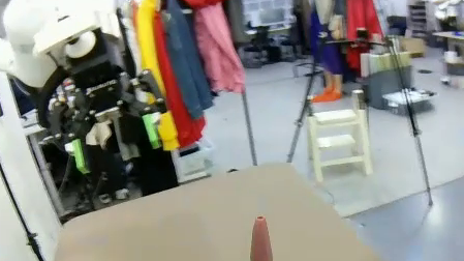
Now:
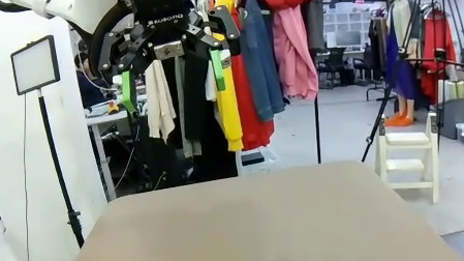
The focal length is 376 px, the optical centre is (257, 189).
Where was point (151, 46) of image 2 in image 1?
[93, 113]
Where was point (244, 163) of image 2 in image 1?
[181, 155]
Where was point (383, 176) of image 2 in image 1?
[316, 155]
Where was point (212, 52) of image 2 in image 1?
[144, 116]
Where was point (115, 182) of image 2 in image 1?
[57, 187]
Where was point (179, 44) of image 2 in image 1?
[116, 109]
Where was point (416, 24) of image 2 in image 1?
[339, 0]
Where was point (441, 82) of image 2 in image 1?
[366, 55]
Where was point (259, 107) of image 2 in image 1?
[190, 106]
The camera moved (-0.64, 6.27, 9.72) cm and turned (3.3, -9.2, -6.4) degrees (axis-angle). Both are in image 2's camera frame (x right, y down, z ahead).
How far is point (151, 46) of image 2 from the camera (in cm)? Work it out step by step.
Match in image 1: (93, 113)
Lens distortion: too large to triangulate
Depth by eye ≈ 37.2 cm
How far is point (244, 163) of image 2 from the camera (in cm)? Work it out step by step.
Match in image 1: (181, 155)
Lens distortion: small
With the camera's turn undone = (181, 155) rotated by (-3.3, 9.2, 6.4) degrees = (245, 172)
Shift in y = 172 - 163 = 9 px, too small to triangulate
Depth by eye ≈ 336.0 cm
